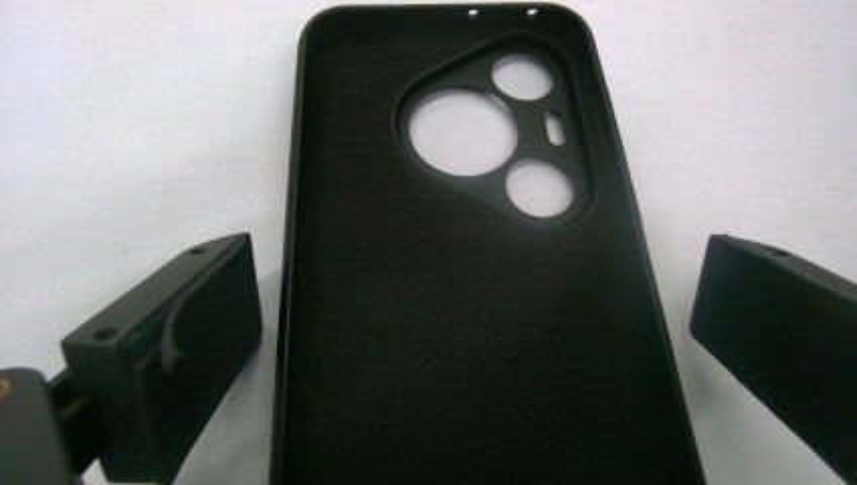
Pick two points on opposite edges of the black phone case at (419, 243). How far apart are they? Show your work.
Real size ≈ 8.5 cm
Opposite edges: (286, 243), (645, 243)
Size in the image = 645 − 286 = 359 px
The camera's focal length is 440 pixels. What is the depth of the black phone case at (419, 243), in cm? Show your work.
Depth = focal length × real size ÷ size in the image = 440 × 8.5 ÷ 359 = 10.4 cm
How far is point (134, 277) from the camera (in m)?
0.100
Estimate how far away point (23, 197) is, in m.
0.107
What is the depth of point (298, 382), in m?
0.091
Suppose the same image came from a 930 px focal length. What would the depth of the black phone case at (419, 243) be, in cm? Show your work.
Depth = focal length × real size ÷ size in the image = 930 × 8.5 ÷ 359 = 22.0 cm
